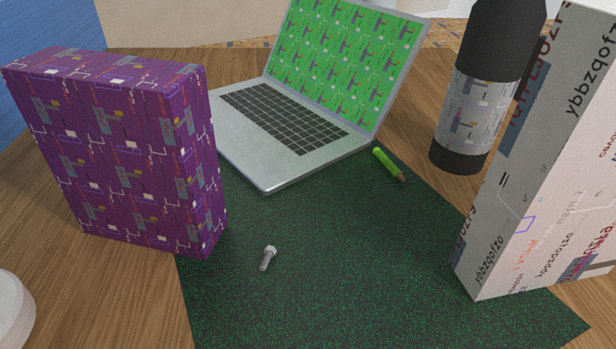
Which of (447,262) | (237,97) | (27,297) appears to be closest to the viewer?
(27,297)

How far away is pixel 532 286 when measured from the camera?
0.388 m

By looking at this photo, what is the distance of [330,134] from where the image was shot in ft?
2.016

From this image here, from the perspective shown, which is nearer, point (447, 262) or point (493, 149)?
point (447, 262)

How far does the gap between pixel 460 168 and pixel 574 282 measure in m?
0.207

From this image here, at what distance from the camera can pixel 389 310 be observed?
368mm

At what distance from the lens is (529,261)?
35.2 centimetres

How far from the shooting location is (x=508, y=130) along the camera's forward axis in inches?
12.03

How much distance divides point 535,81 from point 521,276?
0.208m

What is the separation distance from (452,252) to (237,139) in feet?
1.222

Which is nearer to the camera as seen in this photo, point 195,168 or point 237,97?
point 195,168

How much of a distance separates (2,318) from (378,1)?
751 mm

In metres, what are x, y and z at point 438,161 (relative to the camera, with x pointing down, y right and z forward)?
(-0.022, 0.209, 0.565)

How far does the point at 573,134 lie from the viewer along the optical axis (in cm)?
25.0

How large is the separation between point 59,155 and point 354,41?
490mm

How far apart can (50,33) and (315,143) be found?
1.915ft

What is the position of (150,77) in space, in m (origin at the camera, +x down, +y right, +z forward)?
(-0.083, -0.135, 0.300)

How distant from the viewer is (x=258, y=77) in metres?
0.796

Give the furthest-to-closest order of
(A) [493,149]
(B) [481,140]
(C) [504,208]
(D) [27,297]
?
(A) [493,149], (B) [481,140], (D) [27,297], (C) [504,208]

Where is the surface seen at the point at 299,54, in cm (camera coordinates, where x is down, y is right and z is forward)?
(-24.8, -1.7, 72.7)

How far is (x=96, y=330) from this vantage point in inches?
13.43

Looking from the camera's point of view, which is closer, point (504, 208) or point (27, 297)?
point (504, 208)

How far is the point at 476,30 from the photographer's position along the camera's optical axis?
447mm
